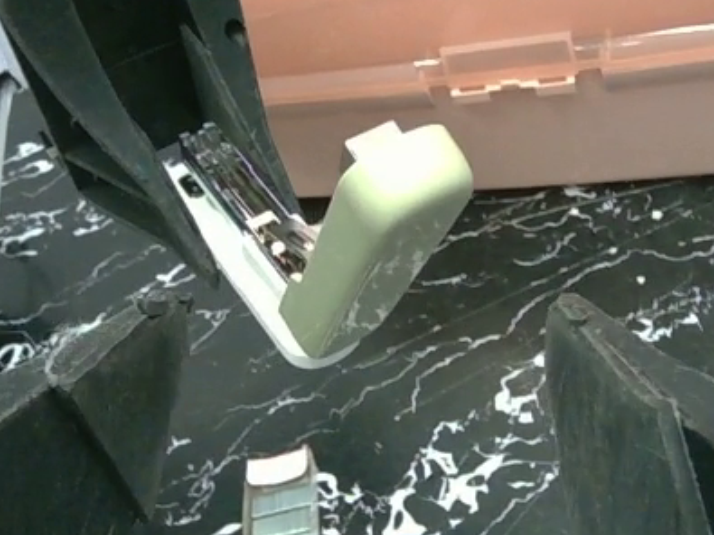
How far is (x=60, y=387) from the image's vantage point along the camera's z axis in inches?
3.90

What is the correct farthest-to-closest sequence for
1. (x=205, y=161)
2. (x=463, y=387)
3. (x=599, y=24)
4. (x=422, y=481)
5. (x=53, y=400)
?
(x=463, y=387) > (x=422, y=481) > (x=599, y=24) > (x=205, y=161) > (x=53, y=400)

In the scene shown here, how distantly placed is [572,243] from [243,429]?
0.727 ft

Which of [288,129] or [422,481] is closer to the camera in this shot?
[422,481]

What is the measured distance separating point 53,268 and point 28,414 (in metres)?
0.56

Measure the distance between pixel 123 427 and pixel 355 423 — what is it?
327 millimetres

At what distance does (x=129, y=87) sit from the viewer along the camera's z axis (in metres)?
0.30

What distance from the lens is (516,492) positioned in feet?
1.26

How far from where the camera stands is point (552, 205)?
0.49 meters

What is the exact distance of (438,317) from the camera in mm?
465

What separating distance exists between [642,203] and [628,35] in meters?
0.12

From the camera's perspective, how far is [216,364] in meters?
0.50

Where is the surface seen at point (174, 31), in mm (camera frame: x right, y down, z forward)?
(-69, -89, 295)

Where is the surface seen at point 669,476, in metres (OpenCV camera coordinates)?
(0.033, 0.022, 0.083)

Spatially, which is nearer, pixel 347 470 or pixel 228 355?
pixel 347 470

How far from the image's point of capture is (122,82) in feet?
0.97

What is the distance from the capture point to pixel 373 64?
0.43 meters

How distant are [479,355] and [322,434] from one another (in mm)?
97

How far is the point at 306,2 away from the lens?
41.6 cm

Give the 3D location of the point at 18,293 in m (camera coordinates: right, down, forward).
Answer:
(-0.255, 0.019, 0.609)

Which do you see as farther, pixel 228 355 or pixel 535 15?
pixel 228 355

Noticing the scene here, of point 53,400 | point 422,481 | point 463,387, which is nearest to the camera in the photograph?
point 53,400

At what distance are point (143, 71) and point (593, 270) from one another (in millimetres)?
275
